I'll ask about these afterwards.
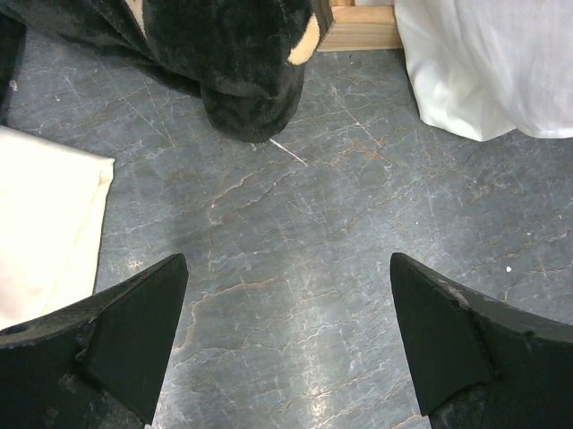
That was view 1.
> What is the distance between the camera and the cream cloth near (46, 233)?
Roughly 279 mm.
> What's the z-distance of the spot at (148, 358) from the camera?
Roughly 108 mm.
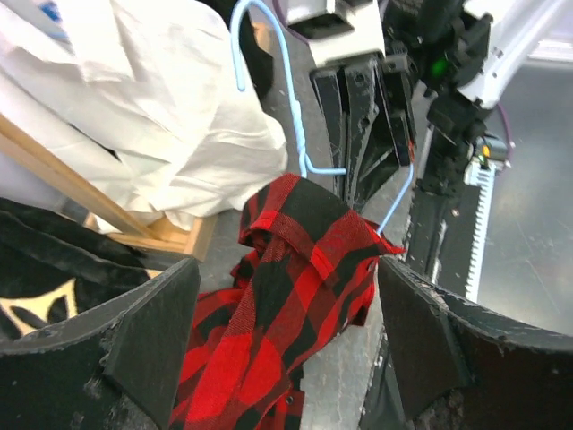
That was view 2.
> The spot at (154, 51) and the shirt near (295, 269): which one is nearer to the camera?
The shirt near (295, 269).
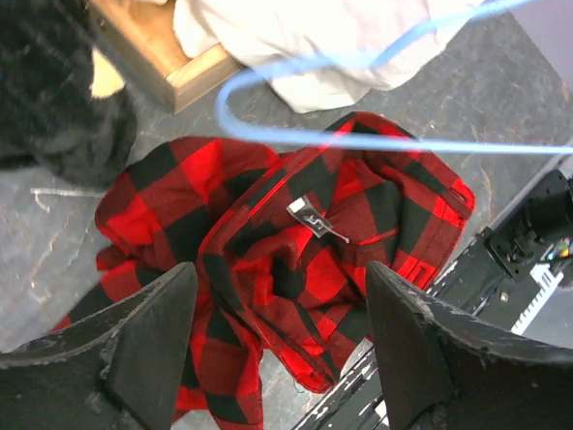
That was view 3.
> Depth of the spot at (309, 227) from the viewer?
Roughly 282 mm.
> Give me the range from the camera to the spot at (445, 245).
Roughly 296 mm.
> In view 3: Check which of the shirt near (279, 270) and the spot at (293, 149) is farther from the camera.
The spot at (293, 149).
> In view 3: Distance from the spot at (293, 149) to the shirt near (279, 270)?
Roughly 195 mm.
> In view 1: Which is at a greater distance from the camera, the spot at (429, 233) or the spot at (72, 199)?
The spot at (429, 233).
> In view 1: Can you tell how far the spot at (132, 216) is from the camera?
Roughly 304 mm.
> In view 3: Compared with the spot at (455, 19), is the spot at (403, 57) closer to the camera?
No.
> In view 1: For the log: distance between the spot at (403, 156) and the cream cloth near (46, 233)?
Roughly 349 mm.
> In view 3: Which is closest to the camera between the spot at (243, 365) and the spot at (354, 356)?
The spot at (243, 365).
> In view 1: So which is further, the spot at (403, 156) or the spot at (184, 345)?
The spot at (403, 156).
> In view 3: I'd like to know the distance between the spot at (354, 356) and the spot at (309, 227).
Roughly 196 mm.
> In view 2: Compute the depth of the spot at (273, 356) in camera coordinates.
Roughly 221 mm.
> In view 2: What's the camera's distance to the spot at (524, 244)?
Roughly 561 mm.
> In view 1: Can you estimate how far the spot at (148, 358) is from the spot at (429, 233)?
Roughly 342 mm.
